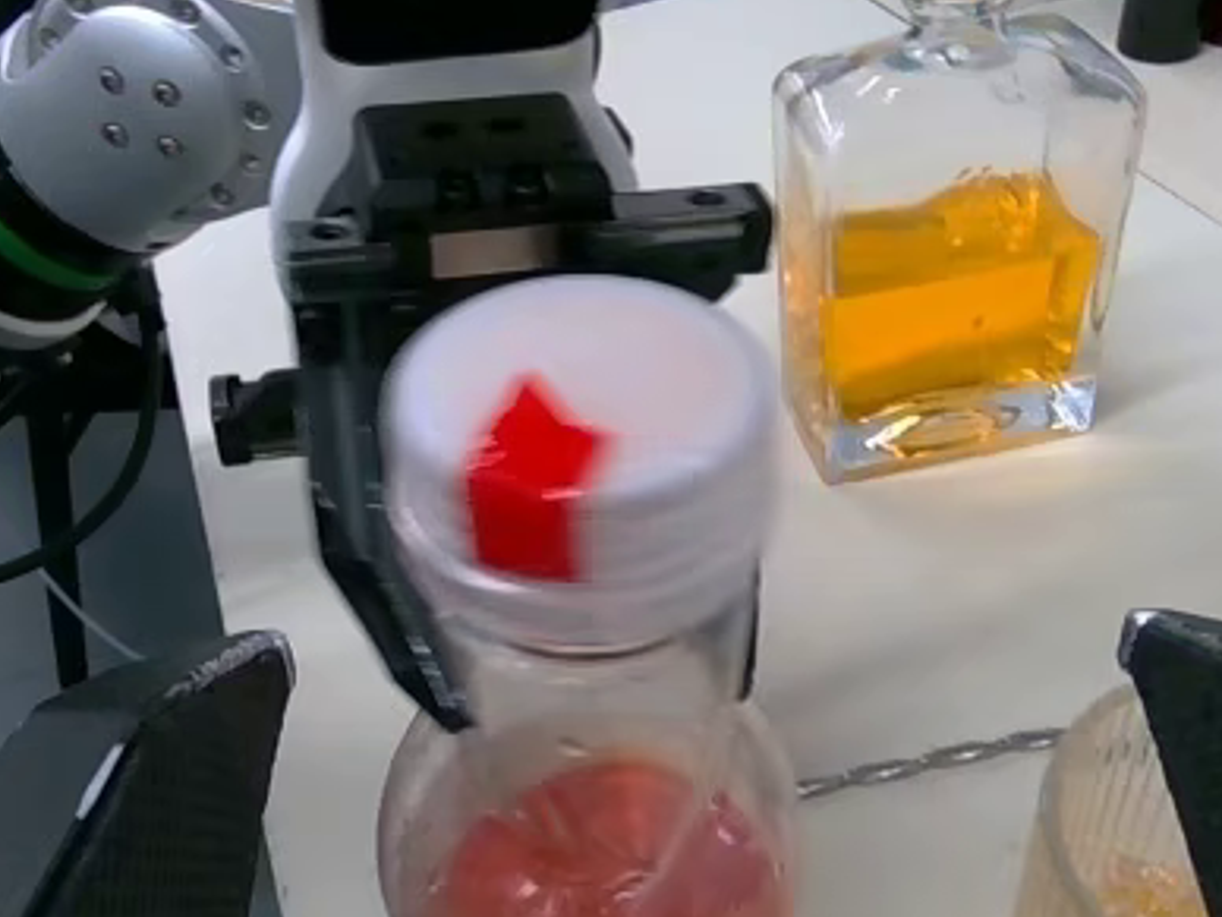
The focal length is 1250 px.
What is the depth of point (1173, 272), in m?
0.457
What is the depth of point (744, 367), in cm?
11.2
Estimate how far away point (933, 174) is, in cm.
34.1
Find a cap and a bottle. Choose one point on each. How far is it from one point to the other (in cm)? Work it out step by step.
Cap: pixel (574, 423), depth ≈ 10.7 cm
Bottle: pixel (587, 899), depth ≈ 15.9 cm
Difference across the image ≈ 5.5 cm
Depth difference = 15.9 − 10.7 = 5.2 cm
Straight-line distance = √(difference across the image² + depth difference²) = √(5.5² + 5.2²) = 7.6 cm
